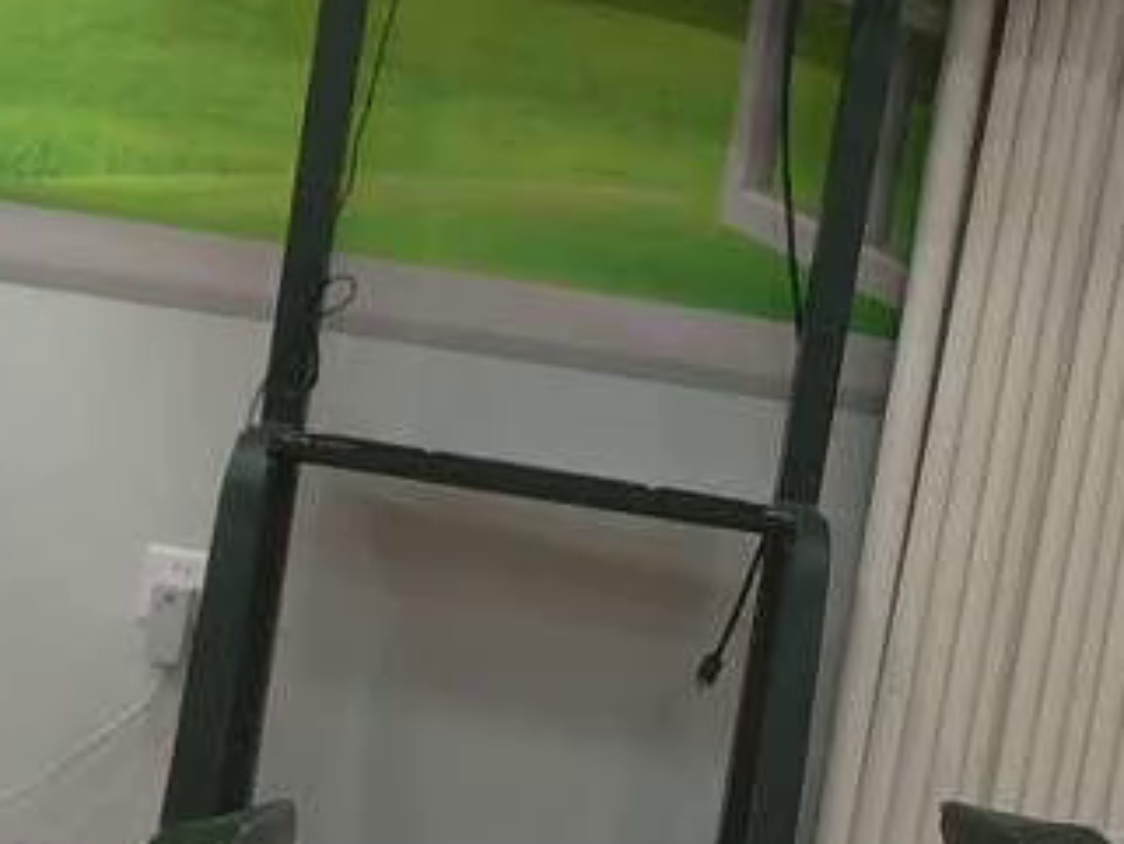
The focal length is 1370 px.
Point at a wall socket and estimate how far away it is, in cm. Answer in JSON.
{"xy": [169, 565], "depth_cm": 148.2}
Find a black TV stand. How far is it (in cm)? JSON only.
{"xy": [225, 712], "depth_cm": 123.3}
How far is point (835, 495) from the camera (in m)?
1.496
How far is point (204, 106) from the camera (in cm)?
144.4
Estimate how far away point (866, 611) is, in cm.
138.2
